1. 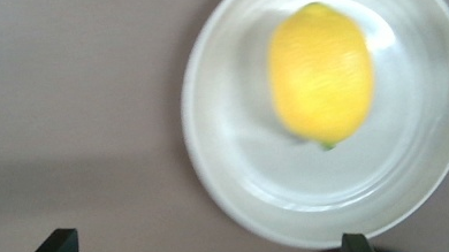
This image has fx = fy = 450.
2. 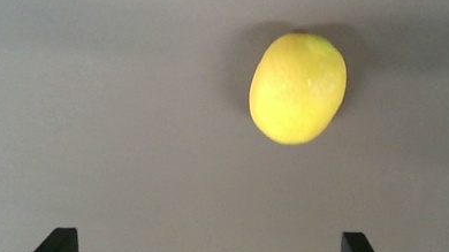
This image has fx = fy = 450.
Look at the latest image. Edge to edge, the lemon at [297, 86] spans 0.061m.
